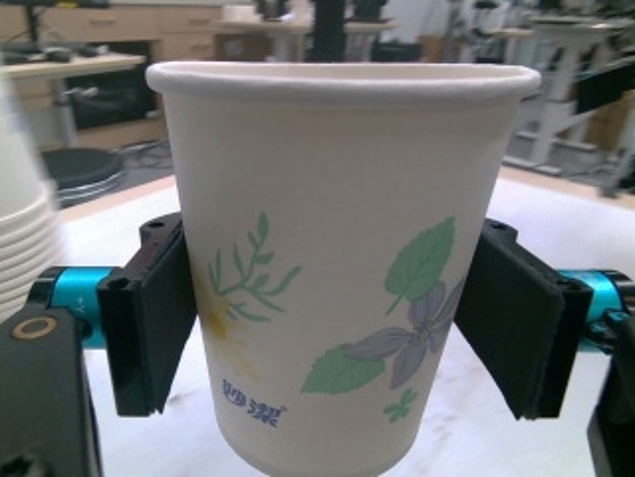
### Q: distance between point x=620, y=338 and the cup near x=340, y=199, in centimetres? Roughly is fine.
about 5 centimetres

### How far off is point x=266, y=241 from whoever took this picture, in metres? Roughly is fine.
about 0.07 metres

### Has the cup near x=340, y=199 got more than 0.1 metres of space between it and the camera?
no

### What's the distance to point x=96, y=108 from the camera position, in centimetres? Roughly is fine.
about 245 centimetres

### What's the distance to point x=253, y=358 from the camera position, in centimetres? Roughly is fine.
about 8 centimetres

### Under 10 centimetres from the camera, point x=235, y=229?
yes

